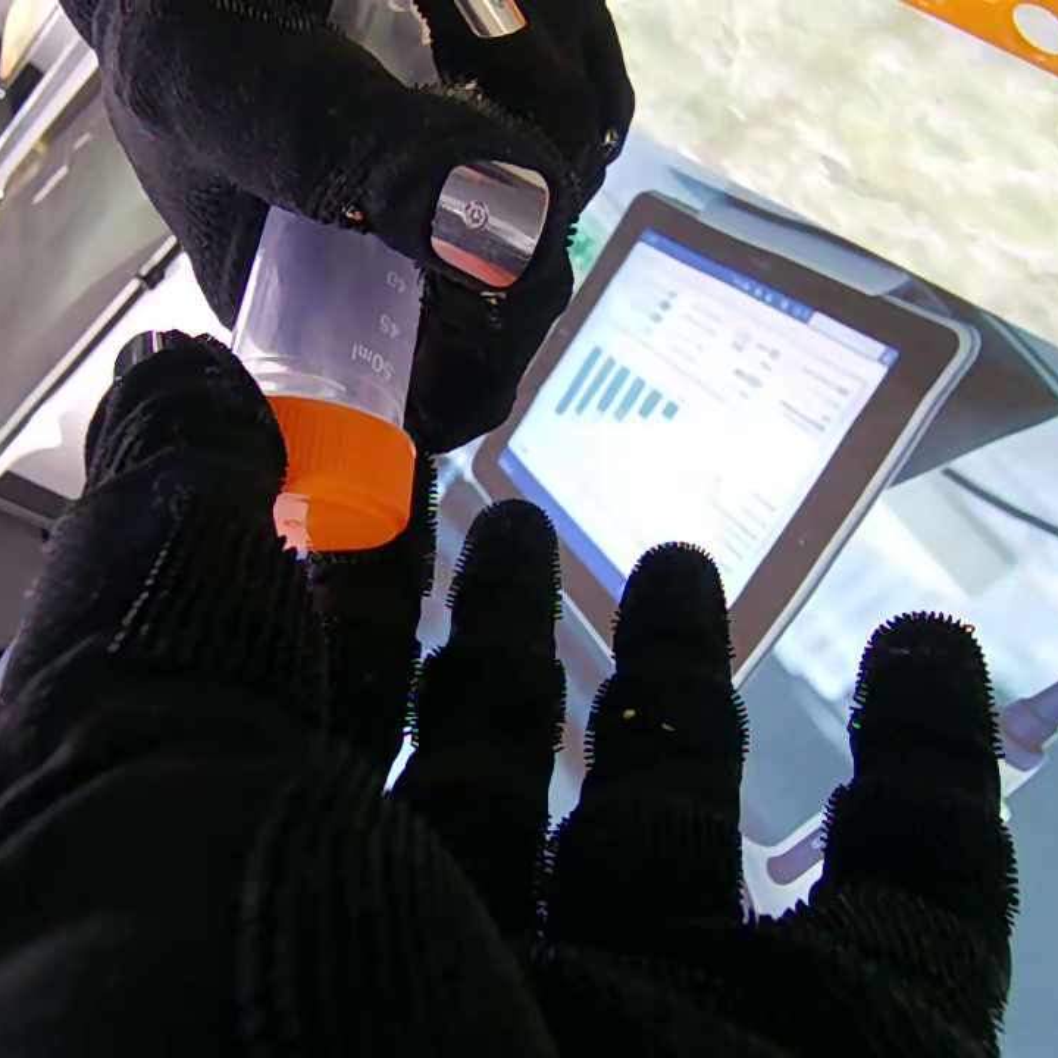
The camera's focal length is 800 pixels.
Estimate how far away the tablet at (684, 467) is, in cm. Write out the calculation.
Physical size ≈ 38.4 cm
Endpoints: (586, 623), (809, 269)
Apparent size = √((809 - 586)² + (623 - 269)²) = 418 px
Distance = focal length · physical size / apparent size = 800 · 38.4 / 418 = 73.5 cm
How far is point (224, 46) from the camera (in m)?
0.122
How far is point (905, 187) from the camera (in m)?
0.453
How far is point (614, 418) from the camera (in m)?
0.799
